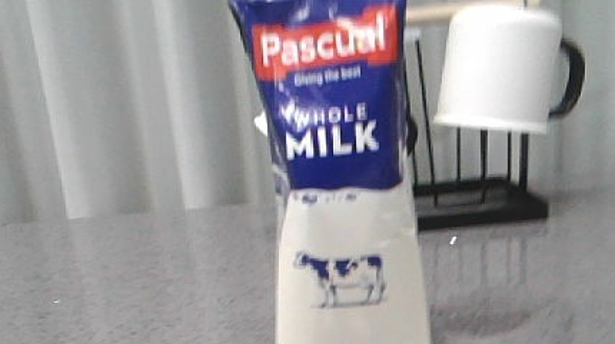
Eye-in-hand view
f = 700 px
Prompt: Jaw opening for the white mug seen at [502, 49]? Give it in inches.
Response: That'd be about 4 inches.

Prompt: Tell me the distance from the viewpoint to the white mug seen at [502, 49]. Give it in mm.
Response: Looks like 534 millimeters.

